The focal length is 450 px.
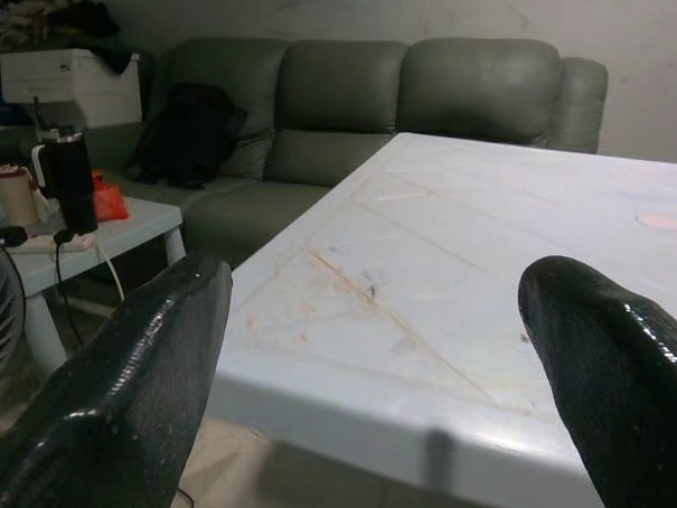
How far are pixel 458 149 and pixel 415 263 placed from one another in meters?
0.53

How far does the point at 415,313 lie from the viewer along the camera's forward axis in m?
0.31

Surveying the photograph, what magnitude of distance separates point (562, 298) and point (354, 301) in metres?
0.24

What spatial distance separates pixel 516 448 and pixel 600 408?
0.15 metres

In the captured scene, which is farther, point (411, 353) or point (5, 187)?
point (5, 187)

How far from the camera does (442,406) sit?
0.760 feet

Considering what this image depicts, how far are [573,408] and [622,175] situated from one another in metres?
0.84

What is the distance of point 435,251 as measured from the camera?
0.41 meters

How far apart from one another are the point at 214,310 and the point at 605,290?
71 mm

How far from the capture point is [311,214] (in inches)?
19.33

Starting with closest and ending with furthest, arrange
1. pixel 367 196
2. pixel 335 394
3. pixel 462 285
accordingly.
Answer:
pixel 335 394 < pixel 462 285 < pixel 367 196

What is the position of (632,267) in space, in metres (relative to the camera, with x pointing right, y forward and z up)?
(0.255, 0.394, -0.012)

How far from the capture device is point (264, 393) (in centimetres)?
24.2

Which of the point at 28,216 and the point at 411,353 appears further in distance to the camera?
the point at 28,216

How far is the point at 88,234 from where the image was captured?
3.513 feet

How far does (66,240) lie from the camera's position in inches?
40.17

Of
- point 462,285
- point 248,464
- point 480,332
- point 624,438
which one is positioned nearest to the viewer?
point 624,438

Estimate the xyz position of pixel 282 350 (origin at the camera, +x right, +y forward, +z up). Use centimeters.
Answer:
(-3.3, 26.8, -5.6)

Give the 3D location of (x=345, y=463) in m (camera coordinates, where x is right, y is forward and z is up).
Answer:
(0.003, 0.237, -0.108)

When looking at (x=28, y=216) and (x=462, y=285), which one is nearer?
(x=462, y=285)

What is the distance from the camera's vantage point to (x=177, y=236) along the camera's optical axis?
51.91 inches

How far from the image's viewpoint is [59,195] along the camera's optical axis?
104.5 cm

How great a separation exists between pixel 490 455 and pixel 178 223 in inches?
48.40
